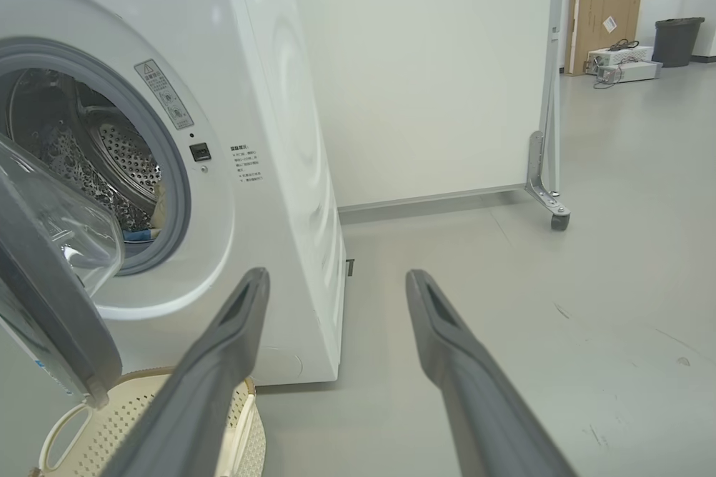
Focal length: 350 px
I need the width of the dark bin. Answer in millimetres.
248 millimeters
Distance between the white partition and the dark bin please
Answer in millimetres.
2416 millimeters
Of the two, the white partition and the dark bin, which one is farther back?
the dark bin
